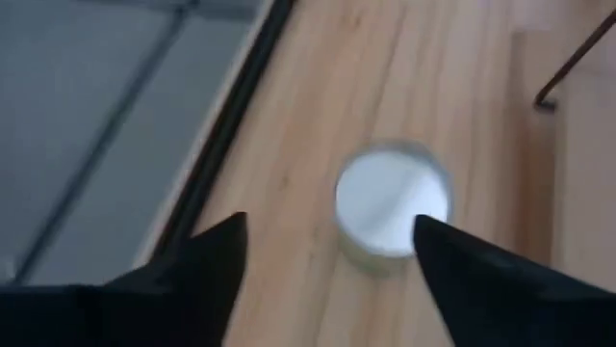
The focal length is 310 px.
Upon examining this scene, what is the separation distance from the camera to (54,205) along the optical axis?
1248 mm

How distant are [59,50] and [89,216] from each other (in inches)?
38.88

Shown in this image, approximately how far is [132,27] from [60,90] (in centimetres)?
46.9

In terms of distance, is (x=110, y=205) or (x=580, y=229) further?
(x=110, y=205)

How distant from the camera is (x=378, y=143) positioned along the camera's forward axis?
29.0 centimetres

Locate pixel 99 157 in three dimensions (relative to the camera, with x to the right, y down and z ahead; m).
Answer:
(-0.893, -0.082, 1.310)

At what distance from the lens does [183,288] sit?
0.060 metres

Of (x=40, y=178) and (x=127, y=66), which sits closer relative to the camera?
(x=40, y=178)

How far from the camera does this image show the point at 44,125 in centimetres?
141.7

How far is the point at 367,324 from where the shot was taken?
0.760 ft

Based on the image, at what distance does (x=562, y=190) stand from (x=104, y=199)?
1.435 meters

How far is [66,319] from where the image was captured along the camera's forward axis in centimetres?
3.5

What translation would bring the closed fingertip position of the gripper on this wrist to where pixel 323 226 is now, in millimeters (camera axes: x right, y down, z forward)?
(1, 23, 155)

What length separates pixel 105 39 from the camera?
1588 mm

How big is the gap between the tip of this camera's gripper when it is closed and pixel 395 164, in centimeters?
8.2

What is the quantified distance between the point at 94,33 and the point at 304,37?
5.867 ft

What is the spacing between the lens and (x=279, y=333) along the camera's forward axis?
0.236 m

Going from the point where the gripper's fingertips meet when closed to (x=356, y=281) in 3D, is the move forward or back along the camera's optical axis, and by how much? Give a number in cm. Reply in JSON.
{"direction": "forward", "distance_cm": 13.5}

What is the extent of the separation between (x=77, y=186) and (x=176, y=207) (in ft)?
4.271

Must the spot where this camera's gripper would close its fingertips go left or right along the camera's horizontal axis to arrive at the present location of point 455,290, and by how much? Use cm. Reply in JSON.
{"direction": "right", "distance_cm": 2.9}

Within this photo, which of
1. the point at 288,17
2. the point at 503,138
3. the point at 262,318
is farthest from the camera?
the point at 288,17

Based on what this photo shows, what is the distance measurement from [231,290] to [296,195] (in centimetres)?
19.2

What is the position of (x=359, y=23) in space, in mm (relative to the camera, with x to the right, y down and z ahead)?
(56, -173, 351)

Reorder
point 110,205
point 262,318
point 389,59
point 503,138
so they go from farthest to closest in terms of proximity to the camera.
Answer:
point 110,205 → point 389,59 → point 503,138 → point 262,318

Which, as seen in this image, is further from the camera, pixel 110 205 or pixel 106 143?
pixel 106 143

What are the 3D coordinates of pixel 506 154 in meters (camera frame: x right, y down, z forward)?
(0.172, -0.019, 0.271)

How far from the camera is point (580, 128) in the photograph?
22.5cm
